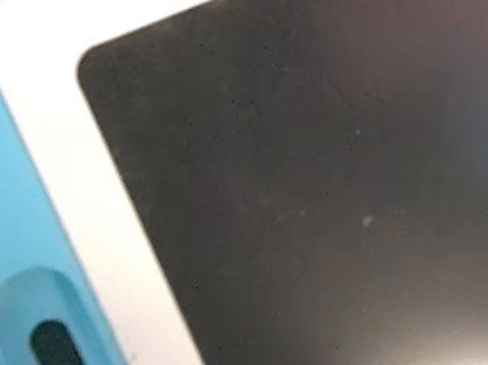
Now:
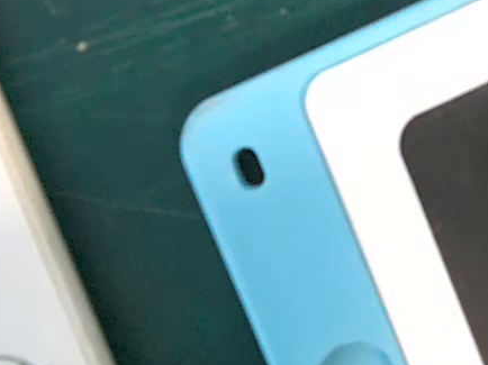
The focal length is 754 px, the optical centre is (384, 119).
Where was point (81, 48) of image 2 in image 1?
out of view
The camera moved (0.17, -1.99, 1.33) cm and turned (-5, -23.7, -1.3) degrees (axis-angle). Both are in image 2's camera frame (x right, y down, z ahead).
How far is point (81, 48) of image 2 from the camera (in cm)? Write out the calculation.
In image 1: out of view, so can't triangulate
Depth by eye ≈ 9.2 cm
